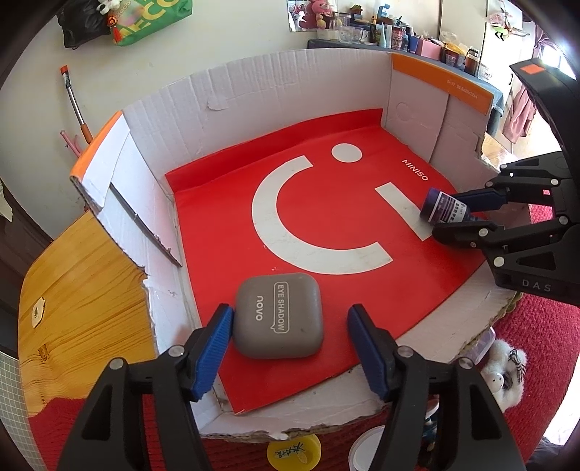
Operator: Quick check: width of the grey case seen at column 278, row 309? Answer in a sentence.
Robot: It measures about 1.8 inches.
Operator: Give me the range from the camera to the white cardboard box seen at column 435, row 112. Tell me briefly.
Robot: 6.1 inches, roughly.
